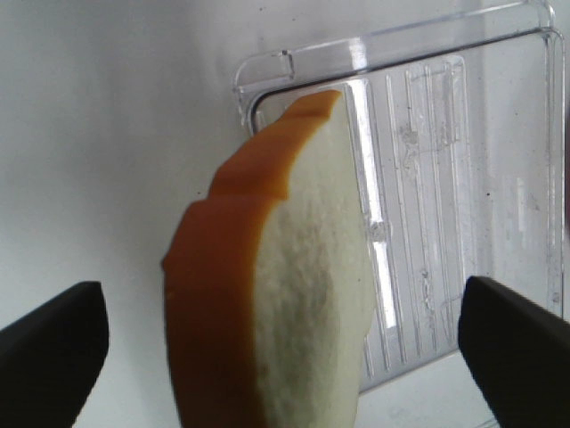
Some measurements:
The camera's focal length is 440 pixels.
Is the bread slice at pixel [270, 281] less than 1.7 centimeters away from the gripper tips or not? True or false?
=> false
